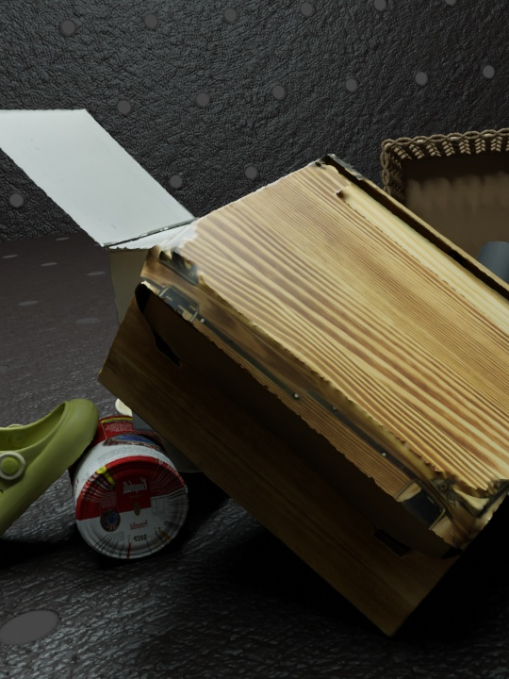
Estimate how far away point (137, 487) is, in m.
0.688
